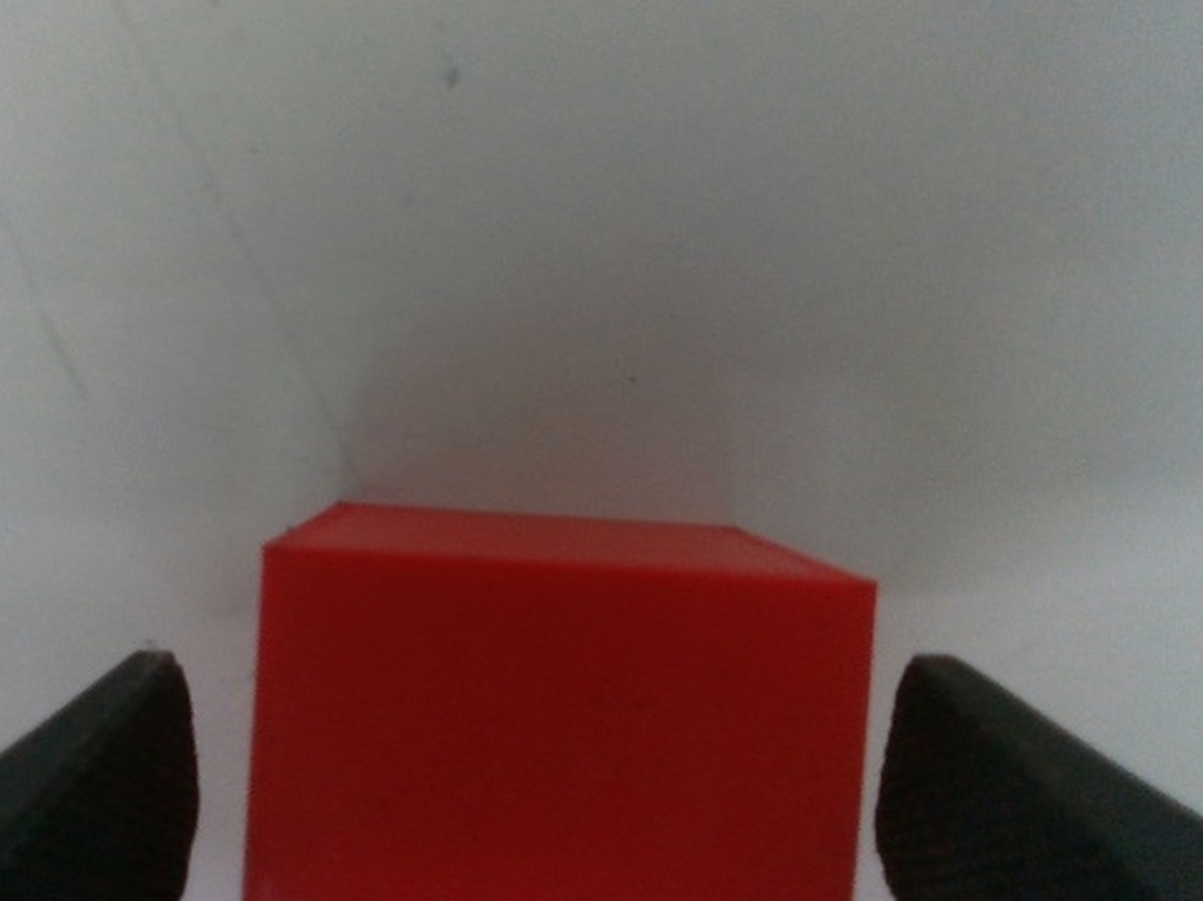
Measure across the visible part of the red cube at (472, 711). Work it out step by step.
Actual size ≈ 5.3 cm
Endpoints: (257, 699), (865, 733)
Size in the image = √((865 − 257)² + (733 − 699)²) = 609 px
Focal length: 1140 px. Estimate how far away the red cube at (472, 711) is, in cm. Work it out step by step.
Depth = focal length × actual size ÷ size in the image = 1140 × 5.3 ÷ 609 = 9.9 cm
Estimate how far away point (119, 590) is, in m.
0.139
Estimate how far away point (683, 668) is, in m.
0.099
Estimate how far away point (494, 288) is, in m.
0.138
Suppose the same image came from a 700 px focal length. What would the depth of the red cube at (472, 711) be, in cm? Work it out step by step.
Depth = focal length × actual size ÷ size in the image = 700 × 5.3 ÷ 609 = 6.1 cm
